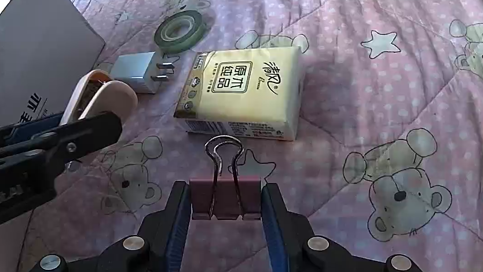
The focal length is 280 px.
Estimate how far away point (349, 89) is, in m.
0.17
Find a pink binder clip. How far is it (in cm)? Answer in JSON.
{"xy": [226, 198], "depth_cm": 12.1}
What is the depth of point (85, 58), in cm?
27.0
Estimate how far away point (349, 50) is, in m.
0.18
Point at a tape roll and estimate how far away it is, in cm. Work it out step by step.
Location: (180, 30)
Endpoints: (157, 45), (202, 19)
Apparent span = √((202 − 157)² + (45 − 19)²) = 52 px
True span ≈ 4.7 cm
Depth = focal length × true span / apparent span = 280 × 4.7 / 52 = 25.3 cm
